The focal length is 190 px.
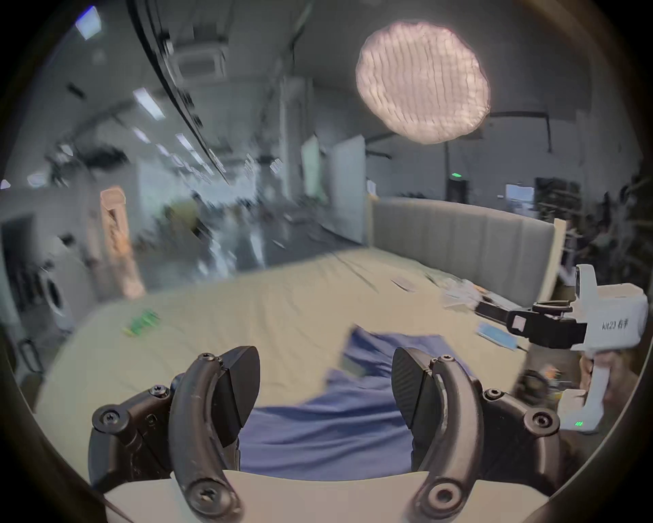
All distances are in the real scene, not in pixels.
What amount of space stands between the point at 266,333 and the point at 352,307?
1.024ft

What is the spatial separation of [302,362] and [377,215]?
1093 millimetres

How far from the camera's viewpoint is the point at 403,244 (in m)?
1.124

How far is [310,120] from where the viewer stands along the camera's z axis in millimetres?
5417

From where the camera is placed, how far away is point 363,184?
286.8 cm

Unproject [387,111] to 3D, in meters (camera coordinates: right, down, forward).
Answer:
(0.419, -1.040, 1.031)

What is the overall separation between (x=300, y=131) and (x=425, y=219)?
617.5 centimetres

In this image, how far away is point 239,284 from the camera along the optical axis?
91.6cm

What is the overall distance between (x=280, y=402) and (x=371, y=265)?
2.800ft

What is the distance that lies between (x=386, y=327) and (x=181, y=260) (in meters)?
4.144

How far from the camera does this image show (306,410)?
31.6cm

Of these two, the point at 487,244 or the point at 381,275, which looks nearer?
the point at 487,244

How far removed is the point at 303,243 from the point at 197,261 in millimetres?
2084

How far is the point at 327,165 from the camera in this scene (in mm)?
3906

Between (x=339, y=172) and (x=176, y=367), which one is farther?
(x=339, y=172)

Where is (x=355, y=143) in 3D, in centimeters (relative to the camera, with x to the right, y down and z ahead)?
(46.6, -194.0, 277.7)

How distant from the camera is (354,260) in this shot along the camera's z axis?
3.745 ft

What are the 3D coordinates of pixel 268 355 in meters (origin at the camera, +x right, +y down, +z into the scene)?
(-0.159, 0.254, 0.472)

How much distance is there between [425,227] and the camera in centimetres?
95.6

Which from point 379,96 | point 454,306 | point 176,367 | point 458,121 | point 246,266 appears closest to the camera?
point 176,367

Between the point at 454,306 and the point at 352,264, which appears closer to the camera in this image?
the point at 454,306

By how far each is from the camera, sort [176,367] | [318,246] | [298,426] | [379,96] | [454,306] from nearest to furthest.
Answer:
[298,426], [176,367], [454,306], [379,96], [318,246]

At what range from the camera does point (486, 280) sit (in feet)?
2.240
